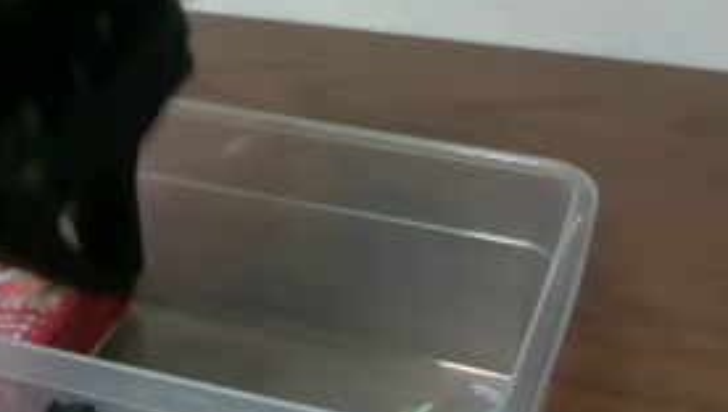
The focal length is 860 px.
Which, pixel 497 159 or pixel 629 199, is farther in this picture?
pixel 629 199

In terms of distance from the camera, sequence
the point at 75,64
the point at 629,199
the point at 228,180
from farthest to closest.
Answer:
the point at 629,199 → the point at 228,180 → the point at 75,64

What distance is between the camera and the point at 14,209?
0.698 feet

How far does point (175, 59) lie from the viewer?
0.225m

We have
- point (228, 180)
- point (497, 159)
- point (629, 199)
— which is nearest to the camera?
point (497, 159)

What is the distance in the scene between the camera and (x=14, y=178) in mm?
195

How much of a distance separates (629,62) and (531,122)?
0.408 feet

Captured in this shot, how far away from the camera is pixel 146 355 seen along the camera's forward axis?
0.369m

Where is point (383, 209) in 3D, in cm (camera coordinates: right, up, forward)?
(0.9, -0.1, 32.4)

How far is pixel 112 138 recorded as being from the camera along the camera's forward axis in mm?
207

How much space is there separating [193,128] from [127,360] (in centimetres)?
9.9

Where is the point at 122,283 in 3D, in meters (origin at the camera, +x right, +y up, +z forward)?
(-0.073, -0.024, 0.287)

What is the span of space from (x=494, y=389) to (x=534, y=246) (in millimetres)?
66

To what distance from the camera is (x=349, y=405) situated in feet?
1.106

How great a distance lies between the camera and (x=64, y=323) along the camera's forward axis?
1.087 feet

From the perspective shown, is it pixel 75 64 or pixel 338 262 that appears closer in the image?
pixel 75 64

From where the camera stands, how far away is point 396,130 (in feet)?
1.703

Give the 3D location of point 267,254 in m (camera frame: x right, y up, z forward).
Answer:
(-0.036, -0.019, 0.357)

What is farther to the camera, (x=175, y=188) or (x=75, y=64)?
(x=175, y=188)

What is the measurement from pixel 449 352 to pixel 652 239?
0.132 meters

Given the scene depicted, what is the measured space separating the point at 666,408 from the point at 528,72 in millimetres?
314

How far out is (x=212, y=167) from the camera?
344 mm

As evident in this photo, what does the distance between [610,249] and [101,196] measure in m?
0.239
